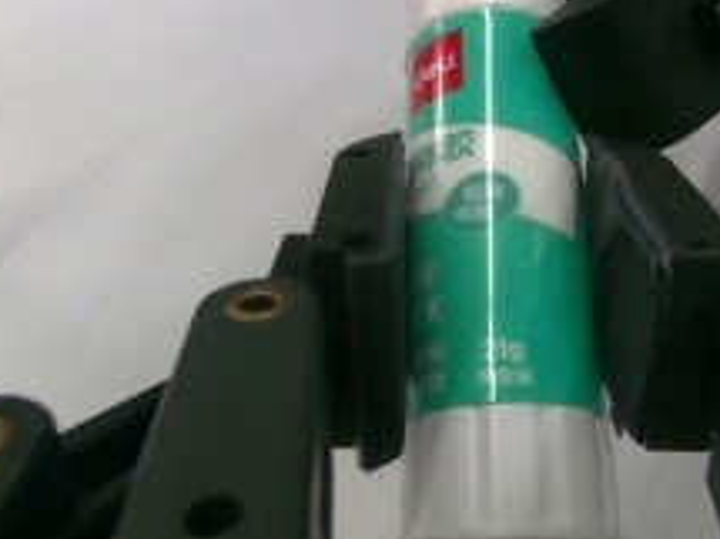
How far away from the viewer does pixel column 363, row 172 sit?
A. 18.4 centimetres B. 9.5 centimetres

B. 9.5 centimetres

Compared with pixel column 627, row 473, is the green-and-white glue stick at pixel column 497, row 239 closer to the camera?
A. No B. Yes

B. Yes

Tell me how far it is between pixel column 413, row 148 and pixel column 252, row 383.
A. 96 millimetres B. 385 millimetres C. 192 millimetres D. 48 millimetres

D. 48 millimetres

